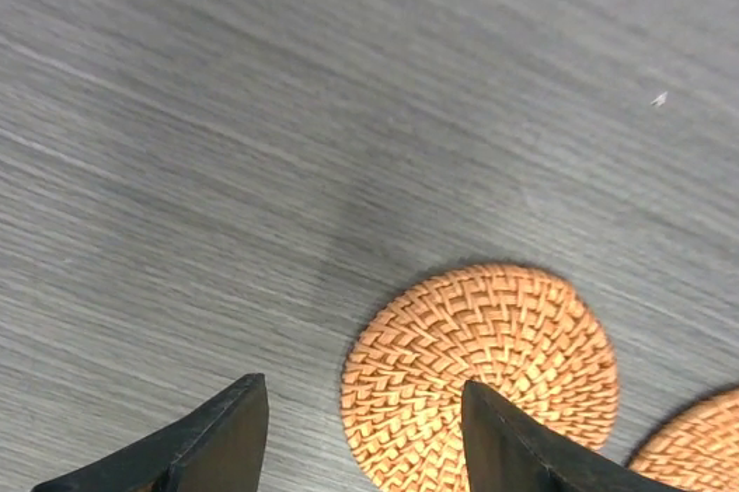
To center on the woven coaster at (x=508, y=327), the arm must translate right.
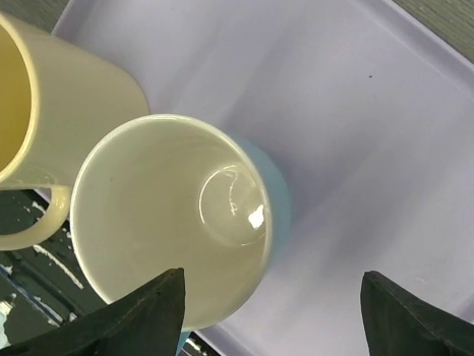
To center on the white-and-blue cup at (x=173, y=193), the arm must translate left.
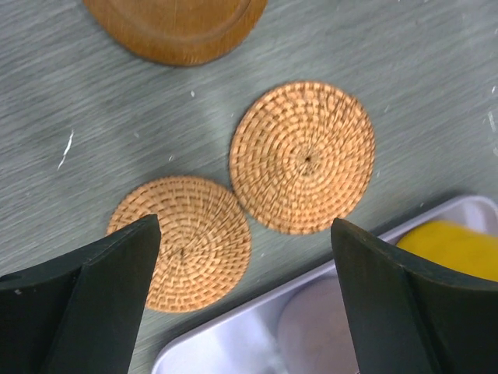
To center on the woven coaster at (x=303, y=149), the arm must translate right.
